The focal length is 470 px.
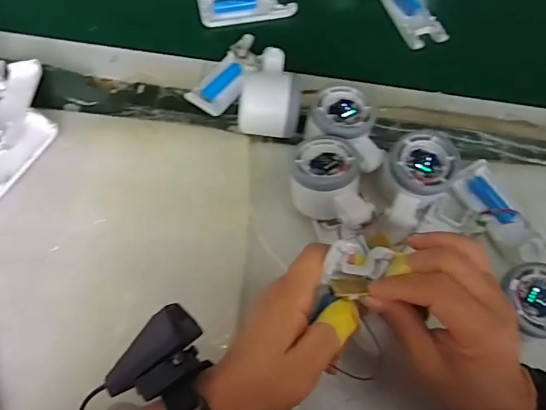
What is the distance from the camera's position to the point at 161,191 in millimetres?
444

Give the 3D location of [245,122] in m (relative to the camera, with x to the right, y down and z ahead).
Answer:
(-0.028, -0.077, 0.443)

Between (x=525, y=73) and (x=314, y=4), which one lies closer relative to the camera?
(x=314, y=4)

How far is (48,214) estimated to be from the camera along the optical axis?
0.423m

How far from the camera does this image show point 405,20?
1.787 feet

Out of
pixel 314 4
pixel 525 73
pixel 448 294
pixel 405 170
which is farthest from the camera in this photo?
pixel 525 73

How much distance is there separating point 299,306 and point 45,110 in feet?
1.062

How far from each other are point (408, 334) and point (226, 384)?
119 millimetres

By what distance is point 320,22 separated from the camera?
0.572 meters

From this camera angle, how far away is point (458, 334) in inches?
10.89

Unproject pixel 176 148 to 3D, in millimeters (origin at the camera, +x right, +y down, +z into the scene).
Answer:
(-98, -56, 458)

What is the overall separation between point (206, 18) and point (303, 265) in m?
0.335

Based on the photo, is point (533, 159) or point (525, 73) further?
point (525, 73)

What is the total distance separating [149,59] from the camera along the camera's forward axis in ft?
1.623

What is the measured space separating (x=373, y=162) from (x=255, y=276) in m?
0.148

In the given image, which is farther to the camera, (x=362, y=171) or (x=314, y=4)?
(x=314, y=4)

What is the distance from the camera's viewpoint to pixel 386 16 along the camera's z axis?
547mm

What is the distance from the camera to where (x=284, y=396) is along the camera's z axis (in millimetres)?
284

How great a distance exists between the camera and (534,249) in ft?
1.449

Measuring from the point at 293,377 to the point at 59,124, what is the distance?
0.331m

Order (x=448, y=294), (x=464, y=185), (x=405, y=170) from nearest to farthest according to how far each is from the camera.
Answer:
1. (x=448, y=294)
2. (x=405, y=170)
3. (x=464, y=185)

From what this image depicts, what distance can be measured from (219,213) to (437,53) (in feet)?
0.947

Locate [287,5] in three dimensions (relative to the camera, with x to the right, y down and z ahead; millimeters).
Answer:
(13, -223, 536)
